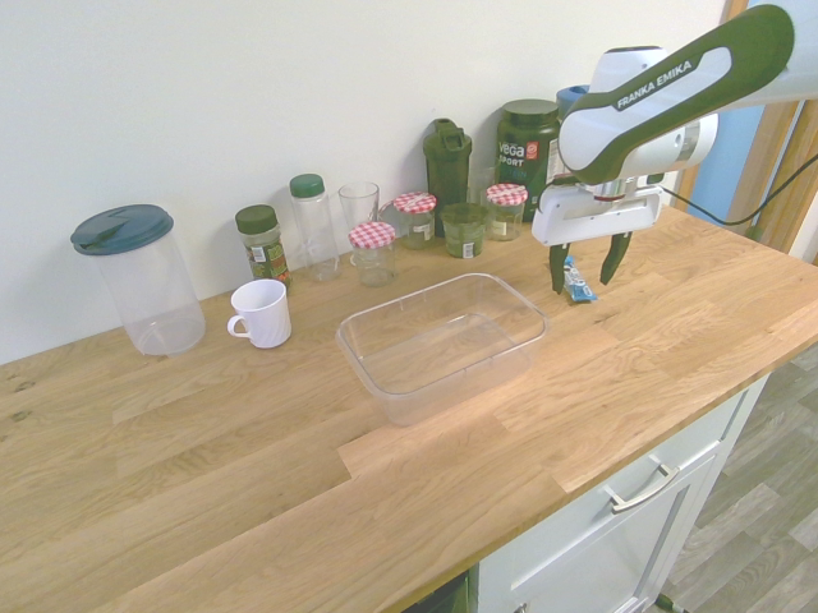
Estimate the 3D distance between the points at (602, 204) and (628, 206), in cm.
4.6
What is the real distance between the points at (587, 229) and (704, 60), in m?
0.327
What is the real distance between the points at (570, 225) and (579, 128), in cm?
19.6
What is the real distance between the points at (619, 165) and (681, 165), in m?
0.097
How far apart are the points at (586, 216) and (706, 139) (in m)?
0.187
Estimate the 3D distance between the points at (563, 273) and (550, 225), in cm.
10.1
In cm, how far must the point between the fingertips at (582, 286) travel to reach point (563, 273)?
6.4
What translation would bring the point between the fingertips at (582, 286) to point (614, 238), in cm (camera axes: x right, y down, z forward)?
3.6, -7.4, -3.8
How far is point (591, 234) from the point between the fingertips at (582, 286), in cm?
10.9
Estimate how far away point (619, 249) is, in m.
0.780
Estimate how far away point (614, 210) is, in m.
0.728
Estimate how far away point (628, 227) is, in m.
0.751
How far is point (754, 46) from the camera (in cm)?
38.1
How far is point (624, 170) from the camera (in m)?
0.551
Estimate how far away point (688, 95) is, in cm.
43.3
